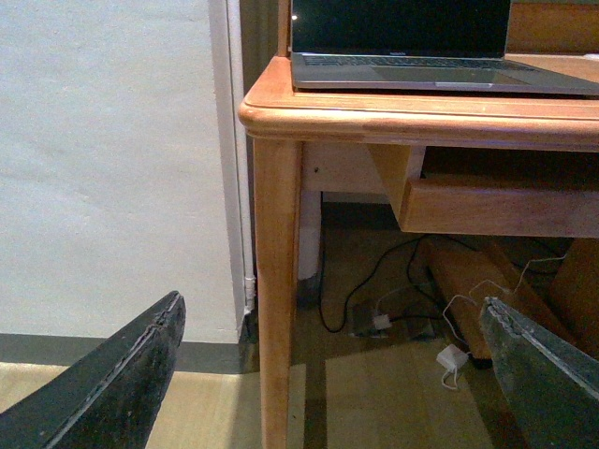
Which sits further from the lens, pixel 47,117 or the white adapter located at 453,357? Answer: The white adapter located at 453,357
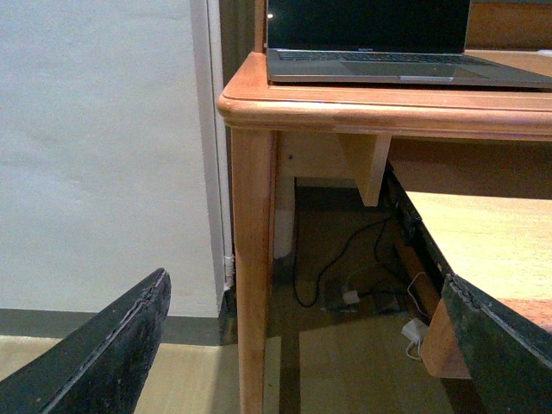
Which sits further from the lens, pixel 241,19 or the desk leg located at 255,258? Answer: Pixel 241,19
